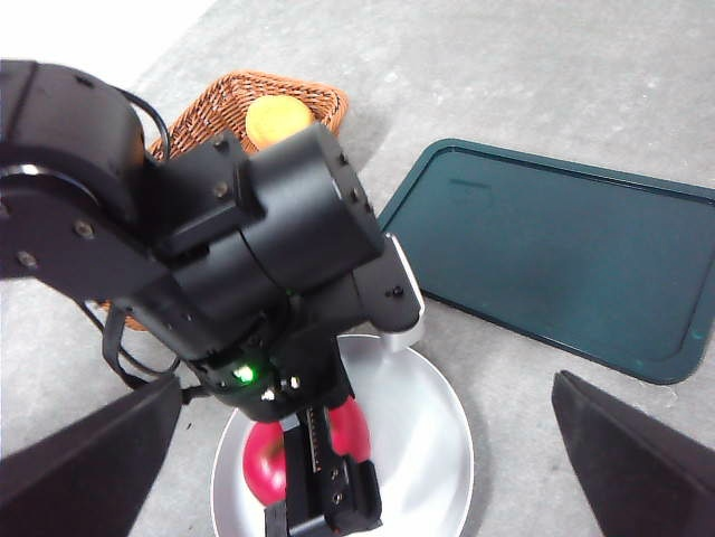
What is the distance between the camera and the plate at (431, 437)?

About 33.8 centimetres from the camera.

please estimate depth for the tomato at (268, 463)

The tomato at (268, 463) sits about 30.3 centimetres away.

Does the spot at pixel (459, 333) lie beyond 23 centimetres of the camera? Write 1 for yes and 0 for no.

1

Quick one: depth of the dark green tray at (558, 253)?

It's 38.8 centimetres away.

